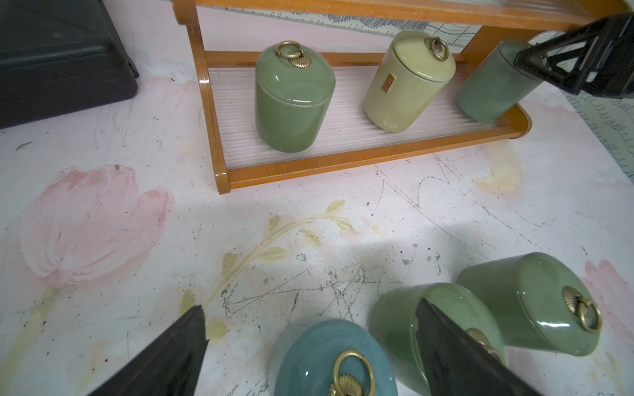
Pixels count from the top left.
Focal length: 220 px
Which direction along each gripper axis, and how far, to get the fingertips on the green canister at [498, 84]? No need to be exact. 27 centimeters right, 7 centimeters up, 29 centimeters forward.
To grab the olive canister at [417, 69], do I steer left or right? Right.
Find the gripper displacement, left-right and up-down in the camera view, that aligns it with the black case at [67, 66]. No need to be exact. 22 centimeters left, 9 centimeters up.
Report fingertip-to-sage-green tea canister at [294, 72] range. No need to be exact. 18 centimeters.
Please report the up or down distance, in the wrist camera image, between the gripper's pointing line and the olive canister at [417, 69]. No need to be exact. 9 centimeters up.
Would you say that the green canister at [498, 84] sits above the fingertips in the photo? Yes.
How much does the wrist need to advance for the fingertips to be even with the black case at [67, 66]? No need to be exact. 17 centimeters.
